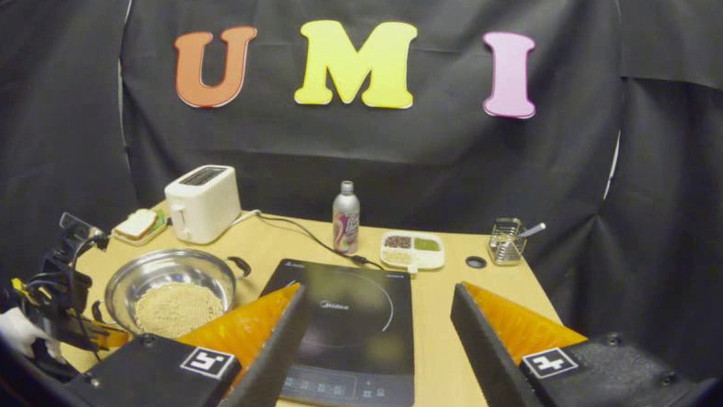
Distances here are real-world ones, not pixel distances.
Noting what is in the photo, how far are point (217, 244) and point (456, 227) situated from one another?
721mm

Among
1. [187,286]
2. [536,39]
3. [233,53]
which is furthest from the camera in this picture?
[233,53]

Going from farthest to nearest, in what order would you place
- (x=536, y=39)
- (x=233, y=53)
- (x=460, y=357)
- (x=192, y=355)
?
1. (x=233, y=53)
2. (x=536, y=39)
3. (x=460, y=357)
4. (x=192, y=355)

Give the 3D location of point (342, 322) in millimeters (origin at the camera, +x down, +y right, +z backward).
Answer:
(213, -32, -429)

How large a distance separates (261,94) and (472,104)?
2.133 ft

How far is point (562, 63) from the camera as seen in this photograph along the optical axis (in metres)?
0.654

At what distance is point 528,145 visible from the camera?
774mm

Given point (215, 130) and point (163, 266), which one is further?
point (215, 130)

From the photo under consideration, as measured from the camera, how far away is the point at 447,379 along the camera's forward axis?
35.6cm

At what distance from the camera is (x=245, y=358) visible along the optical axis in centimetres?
8.3

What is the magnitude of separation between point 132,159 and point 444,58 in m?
1.287

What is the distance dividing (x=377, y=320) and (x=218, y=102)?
87.9 centimetres

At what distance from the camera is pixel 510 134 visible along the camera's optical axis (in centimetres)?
77.5

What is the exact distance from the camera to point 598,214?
0.779m

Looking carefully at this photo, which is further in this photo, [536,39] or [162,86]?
[162,86]

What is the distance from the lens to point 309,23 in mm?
747

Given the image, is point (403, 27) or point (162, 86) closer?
point (403, 27)

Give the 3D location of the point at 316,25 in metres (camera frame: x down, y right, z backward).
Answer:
(-0.622, -0.150, -0.749)

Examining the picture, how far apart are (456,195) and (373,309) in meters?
0.550

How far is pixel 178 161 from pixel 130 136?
0.313 m

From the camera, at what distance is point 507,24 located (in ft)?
2.167

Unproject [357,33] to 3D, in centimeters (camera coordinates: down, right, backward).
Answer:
(-58.4, -1.8, -75.7)

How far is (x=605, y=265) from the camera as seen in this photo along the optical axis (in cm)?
72.2
